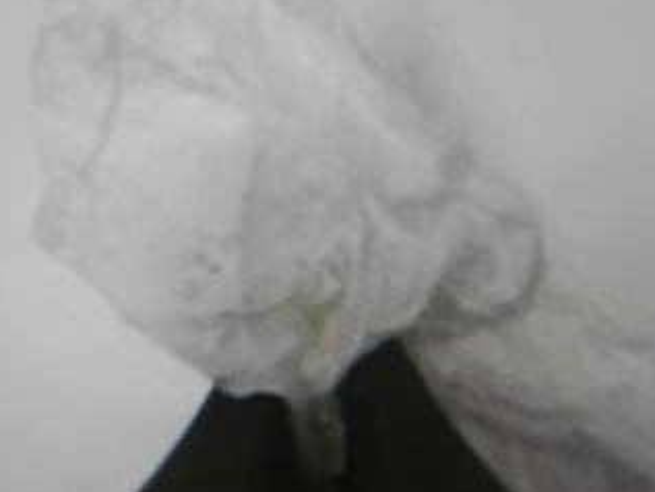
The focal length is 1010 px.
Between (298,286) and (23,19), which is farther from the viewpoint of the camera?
(23,19)

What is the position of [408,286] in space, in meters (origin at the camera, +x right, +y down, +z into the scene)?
(0.011, 0.005, 0.134)

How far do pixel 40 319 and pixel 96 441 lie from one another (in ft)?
0.088

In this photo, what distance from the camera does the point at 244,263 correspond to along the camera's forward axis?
0.129 metres

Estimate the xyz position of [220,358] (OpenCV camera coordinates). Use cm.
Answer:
(-1.4, 1.5, 13.2)

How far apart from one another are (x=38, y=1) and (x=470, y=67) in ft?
0.288

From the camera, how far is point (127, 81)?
0.134 m

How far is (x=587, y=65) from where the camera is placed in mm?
203

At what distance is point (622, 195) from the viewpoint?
204 mm

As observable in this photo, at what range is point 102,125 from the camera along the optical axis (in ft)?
0.444

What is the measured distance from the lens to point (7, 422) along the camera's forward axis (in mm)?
205

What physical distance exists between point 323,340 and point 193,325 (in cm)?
1.7

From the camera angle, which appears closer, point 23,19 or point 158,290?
point 158,290

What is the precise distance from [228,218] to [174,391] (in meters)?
0.084

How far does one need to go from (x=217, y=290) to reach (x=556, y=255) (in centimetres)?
9.6

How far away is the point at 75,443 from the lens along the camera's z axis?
205 mm

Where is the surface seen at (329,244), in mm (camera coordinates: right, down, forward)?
(0, 0, 130)

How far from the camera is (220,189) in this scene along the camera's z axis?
0.130 meters

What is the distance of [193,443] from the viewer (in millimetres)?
92

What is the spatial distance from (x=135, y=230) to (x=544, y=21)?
4.24 inches
